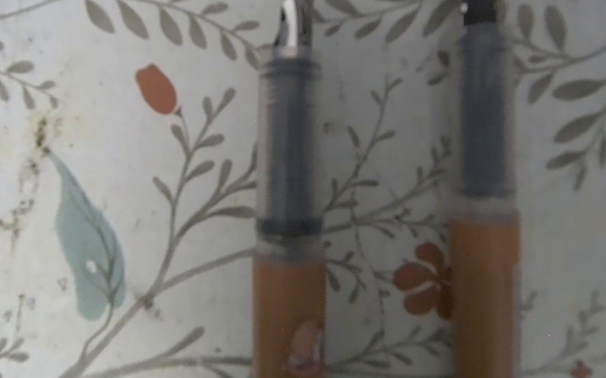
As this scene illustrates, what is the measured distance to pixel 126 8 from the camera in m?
0.091

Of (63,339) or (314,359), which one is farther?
(63,339)

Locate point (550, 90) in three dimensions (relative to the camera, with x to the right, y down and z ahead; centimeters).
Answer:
(4.6, -1.7, 8.9)

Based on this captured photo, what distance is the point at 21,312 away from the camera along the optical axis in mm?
101

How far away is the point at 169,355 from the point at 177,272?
0.053ft

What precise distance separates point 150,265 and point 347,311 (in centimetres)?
4.0

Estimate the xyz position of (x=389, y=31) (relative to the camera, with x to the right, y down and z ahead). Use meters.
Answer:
(0.016, -0.028, 0.089)

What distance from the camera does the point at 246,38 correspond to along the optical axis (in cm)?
9.1

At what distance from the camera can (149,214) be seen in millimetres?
97

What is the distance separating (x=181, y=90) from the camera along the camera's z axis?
0.093 meters

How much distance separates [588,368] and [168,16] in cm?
10.2

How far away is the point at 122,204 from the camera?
3.81 inches

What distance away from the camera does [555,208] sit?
0.303ft

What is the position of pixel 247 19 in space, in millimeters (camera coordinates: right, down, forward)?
(-11, -31, 90)

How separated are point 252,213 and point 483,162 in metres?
0.043

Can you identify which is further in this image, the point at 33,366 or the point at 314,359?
the point at 33,366

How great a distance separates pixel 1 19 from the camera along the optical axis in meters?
0.093

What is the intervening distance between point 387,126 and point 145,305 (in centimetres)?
5.9

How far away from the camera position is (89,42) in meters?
0.092

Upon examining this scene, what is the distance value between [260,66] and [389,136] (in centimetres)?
2.8
